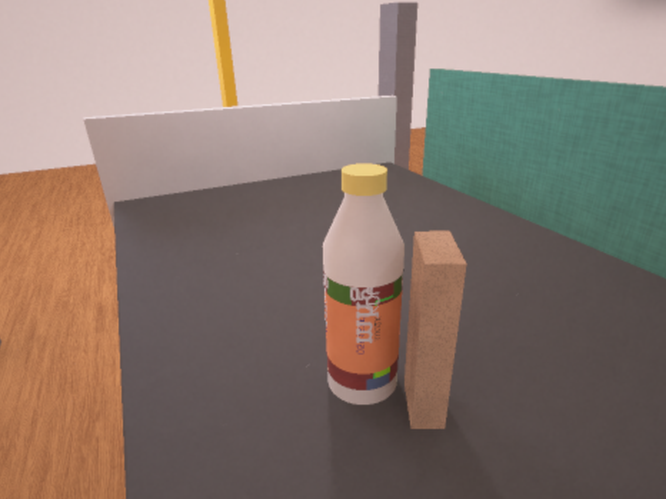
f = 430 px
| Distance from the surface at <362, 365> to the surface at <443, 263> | 4.4 inches |
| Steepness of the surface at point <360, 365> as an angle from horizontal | 90 degrees |
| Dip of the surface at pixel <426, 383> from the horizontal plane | 90 degrees |
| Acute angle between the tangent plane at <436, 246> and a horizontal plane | 0 degrees |
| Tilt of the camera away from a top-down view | 64 degrees |
